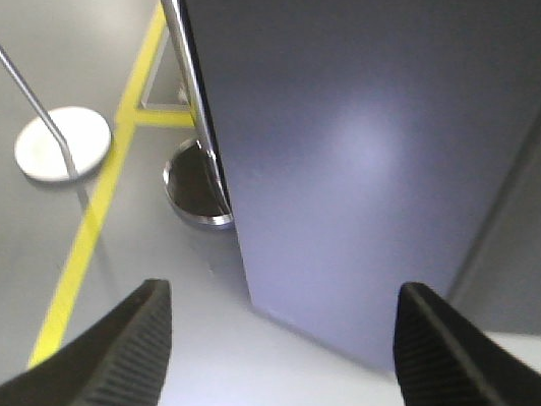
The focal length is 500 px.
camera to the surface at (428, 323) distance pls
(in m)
0.10 m

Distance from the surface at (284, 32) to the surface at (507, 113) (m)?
0.21 m

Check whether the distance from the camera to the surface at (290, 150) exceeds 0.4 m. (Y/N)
Y

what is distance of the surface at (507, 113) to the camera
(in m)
0.43 m

